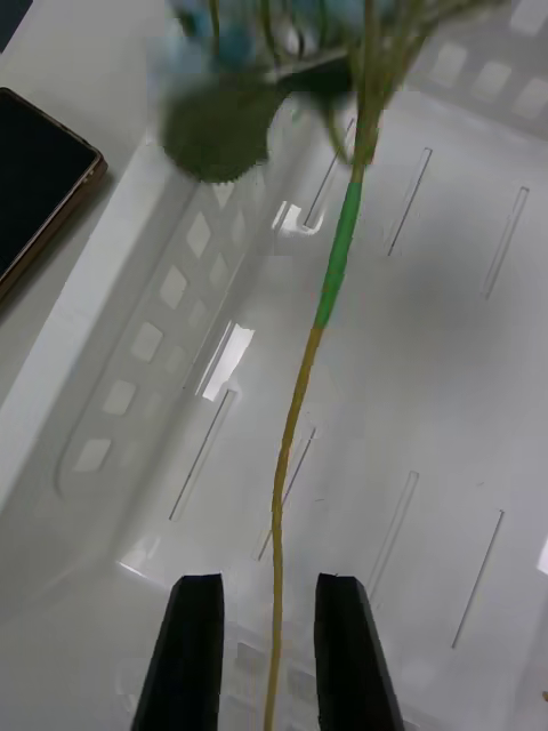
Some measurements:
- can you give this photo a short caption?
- A long-stemmed flower with blurry blue petals hangs over a white plastic basket, with two black gripper fingers below.
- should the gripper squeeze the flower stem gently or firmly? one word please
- gently
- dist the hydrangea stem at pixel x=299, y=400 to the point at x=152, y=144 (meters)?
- 0.142 m
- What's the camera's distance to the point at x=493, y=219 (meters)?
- 0.254 m
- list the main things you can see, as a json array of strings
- ["flower stem", "blue petals", "green leaf", "white plastic basket", "dark flat device", "black gripper fingers"]
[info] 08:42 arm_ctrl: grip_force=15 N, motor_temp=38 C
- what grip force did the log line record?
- The log recorded a grip force of 15 N.
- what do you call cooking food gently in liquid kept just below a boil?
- simmering
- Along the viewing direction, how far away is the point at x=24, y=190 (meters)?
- 0.260 m
